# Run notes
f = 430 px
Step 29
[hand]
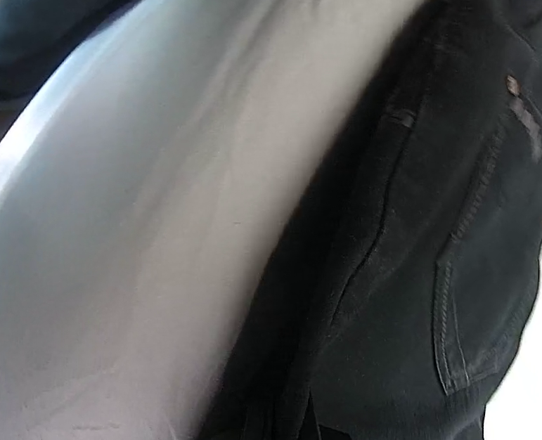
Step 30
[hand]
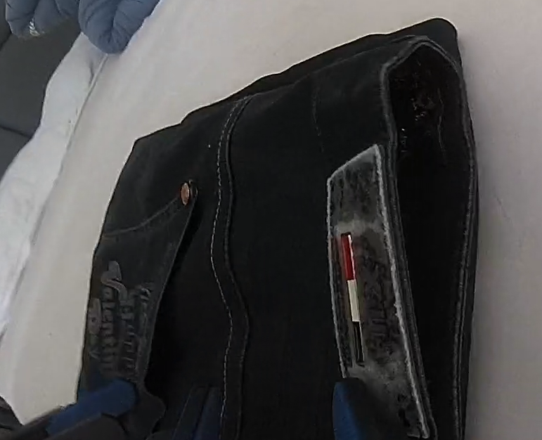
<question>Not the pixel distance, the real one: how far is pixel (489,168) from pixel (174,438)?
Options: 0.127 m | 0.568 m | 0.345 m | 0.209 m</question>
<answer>0.127 m</answer>
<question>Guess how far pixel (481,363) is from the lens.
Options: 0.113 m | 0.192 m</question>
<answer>0.113 m</answer>
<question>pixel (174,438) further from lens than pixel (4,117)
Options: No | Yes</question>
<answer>No</answer>
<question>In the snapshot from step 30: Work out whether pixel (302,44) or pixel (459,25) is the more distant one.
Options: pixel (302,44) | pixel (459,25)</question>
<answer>pixel (302,44)</answer>
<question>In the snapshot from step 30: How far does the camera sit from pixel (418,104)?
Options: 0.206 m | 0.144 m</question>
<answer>0.144 m</answer>
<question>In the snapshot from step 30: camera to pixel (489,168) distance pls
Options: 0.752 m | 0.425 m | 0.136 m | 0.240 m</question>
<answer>0.136 m</answer>
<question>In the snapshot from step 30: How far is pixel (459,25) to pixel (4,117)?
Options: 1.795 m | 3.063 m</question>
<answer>1.795 m</answer>
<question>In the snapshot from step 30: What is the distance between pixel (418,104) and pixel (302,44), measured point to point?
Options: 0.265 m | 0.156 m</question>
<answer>0.156 m</answer>
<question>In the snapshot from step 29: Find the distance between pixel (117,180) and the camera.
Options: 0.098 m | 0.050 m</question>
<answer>0.098 m</answer>
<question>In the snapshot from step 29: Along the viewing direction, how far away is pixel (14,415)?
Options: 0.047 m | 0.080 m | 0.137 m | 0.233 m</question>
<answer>0.080 m</answer>
